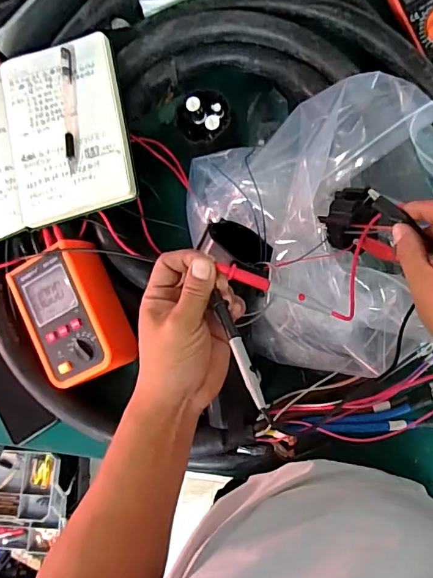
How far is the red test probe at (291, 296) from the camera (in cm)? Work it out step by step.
Endpoints: (218, 271), (356, 285)
Real size ~ 11.1 cm
Apparent size = sqrt((356 - 218)**2 + (285 - 271)**2) = 139 px
Focal length ~ 460 px
Depth = focal length * real size / apparent size = 460 * 11.1 / 139 = 36.7 cm
